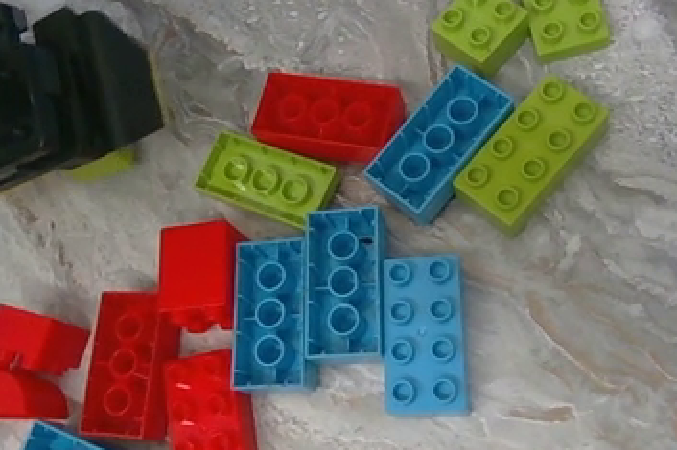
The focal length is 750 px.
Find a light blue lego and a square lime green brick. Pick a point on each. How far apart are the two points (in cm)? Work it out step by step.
Light blue lego: at (424, 328), depth ≈ 29.9 cm
Square lime green brick: at (480, 31), depth ≈ 32.9 cm
Offset in the image plane ≈ 13.1 cm
Depth offset = 32.9 − 29.9 = 3.0 cm
Straight-line distance = √(offset in the image plane² + depth offset²) = √(13.1² + 3.0²) = 13.4 cm
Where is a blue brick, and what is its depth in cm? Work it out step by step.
Pixel: (417, 169)
Edge pixels: (394, 201), (489, 83)
Size in pixels = √((489 − 394)² + (201 − 83)²) = 151 px
True size ≈ 6.5 cm
Depth = focal length × true size / size in pixels = 750 × 6.5 / 151 = 32.3 cm
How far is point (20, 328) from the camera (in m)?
0.335
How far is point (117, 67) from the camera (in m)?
0.310
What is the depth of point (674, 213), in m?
0.305
